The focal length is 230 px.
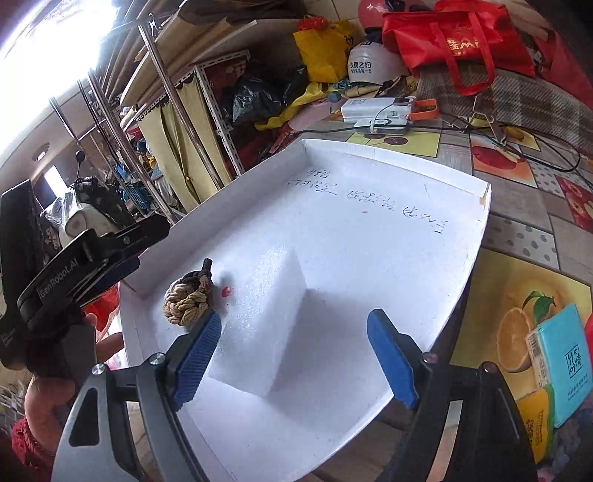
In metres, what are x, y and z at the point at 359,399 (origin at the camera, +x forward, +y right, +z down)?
(0.109, 0.038, 0.087)

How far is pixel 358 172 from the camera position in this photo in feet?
0.83

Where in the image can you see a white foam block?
(267, 319)

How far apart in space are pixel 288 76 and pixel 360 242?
32.30 inches

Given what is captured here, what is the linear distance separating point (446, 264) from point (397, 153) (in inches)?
4.86

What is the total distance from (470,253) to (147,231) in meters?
0.24

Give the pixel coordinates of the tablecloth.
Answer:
[519, 230]

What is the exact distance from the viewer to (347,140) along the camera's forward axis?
35.6 cm

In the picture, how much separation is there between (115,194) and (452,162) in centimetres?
196.2

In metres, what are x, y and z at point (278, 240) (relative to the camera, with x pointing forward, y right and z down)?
(0.223, -0.015, -0.011)

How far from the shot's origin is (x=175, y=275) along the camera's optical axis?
238 mm

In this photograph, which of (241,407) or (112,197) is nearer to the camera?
(241,407)

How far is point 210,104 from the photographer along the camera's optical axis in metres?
0.74

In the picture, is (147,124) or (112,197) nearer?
(147,124)

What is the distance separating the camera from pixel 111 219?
1169mm

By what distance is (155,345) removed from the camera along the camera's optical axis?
0.573 ft

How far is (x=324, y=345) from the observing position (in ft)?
0.46

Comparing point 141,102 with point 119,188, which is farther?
point 119,188

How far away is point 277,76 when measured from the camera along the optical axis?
75.3cm
